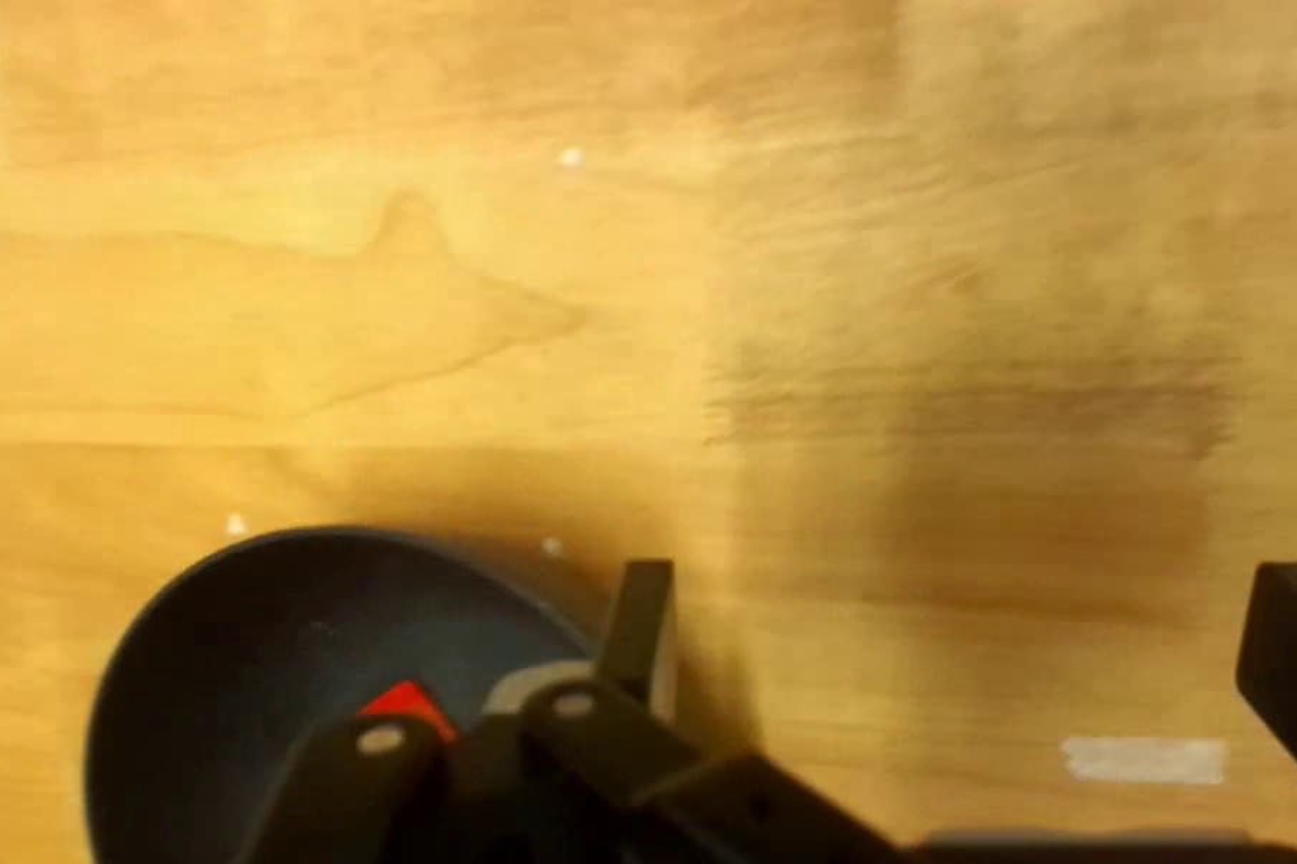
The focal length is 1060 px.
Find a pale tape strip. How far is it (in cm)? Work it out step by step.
Position in the image: (1145, 761)
Endpoints: (1064, 761), (1225, 761)
Size in the image = 1225 − 1064 = 161 px
Physical size ≈ 4.0 cm
Distance from the camera = focal length × physical size / size in the image = 1060 × 4.0 / 161 = 26.3 cm
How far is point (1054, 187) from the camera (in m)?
0.252
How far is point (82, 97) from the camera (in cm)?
30.7
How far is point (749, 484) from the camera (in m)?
0.283
